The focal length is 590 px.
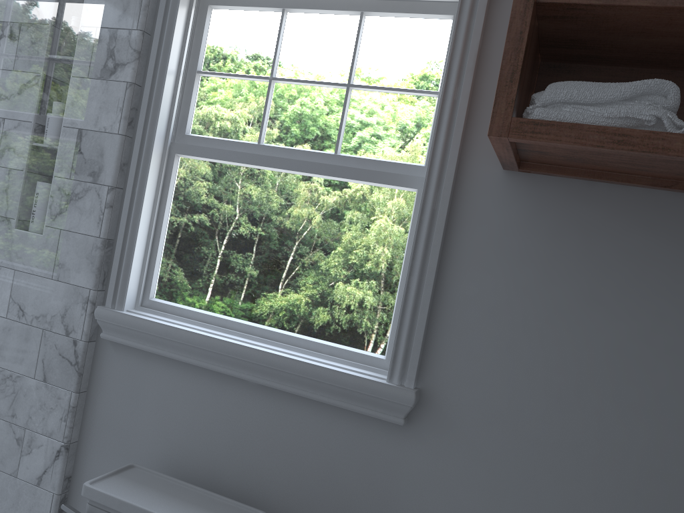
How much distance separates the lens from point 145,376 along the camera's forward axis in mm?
1796

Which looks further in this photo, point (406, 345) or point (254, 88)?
point (254, 88)

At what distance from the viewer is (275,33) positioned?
14721 millimetres

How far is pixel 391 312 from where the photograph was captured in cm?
1369

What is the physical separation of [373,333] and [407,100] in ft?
18.9

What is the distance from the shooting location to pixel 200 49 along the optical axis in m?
1.86

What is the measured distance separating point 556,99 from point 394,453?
3.08 ft

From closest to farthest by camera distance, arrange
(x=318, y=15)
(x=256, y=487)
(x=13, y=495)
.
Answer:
(x=256, y=487), (x=13, y=495), (x=318, y=15)

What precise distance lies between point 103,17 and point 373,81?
10.2 metres

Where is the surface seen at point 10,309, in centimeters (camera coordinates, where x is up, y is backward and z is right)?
(-36, -405, -227)

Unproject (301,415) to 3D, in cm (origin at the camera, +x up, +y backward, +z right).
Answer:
(-43, -162, -11)

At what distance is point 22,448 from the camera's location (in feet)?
12.5

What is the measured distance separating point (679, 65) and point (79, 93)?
15.5 feet

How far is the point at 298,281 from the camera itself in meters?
13.9

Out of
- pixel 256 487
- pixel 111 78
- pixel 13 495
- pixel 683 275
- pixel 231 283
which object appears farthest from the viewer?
pixel 231 283

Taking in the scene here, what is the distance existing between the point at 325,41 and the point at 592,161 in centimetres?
1452

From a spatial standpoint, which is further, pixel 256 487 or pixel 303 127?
pixel 303 127

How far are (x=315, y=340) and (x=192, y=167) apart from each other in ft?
42.8

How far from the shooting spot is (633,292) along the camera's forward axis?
1351mm

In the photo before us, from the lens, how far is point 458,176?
4.92 feet

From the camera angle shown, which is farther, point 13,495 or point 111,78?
point 111,78

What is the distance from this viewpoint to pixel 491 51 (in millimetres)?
1484

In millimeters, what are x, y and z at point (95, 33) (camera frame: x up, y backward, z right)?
(1919, -5103, -2126)
